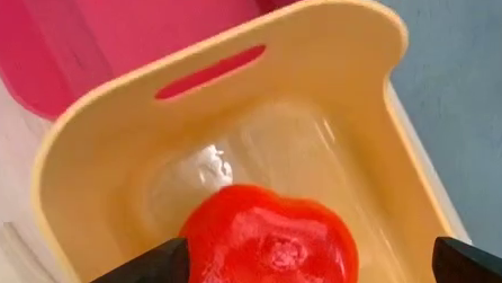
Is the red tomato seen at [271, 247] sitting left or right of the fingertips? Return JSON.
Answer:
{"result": "left"}
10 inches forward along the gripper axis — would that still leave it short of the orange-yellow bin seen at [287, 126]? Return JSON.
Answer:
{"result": false}
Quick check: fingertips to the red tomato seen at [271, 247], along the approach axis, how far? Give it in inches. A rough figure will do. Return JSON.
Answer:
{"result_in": 1}
